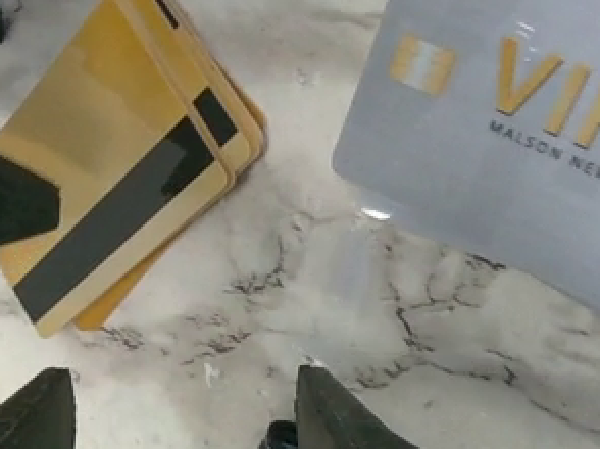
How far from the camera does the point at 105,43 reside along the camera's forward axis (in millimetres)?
193

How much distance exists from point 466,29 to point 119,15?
0.276 ft

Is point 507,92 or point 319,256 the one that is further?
point 319,256

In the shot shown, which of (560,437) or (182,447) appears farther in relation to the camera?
(182,447)

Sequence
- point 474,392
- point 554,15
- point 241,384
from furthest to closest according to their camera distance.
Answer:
point 241,384, point 474,392, point 554,15

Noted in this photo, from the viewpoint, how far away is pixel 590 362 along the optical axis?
6.12 inches

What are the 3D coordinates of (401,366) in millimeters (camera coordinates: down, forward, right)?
(31, 176, 22)

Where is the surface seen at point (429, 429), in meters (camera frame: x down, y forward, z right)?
(0.045, 0.175, 0.028)

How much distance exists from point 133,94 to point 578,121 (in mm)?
100

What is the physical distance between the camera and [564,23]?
0.463 ft

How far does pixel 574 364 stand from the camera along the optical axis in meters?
0.16

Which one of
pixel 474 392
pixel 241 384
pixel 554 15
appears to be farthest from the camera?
pixel 241 384

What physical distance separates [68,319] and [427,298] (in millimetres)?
103

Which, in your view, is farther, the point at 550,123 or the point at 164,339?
the point at 164,339

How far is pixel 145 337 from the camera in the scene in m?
0.21

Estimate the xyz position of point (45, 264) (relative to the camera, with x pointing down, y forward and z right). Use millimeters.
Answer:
(11, 218, -71)

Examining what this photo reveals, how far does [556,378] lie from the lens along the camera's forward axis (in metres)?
0.16

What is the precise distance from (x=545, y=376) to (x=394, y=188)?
4.7 cm

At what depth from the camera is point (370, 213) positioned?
17.2cm

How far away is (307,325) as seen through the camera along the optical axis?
18.5 centimetres

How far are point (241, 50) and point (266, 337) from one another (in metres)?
0.07

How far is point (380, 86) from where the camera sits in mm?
159
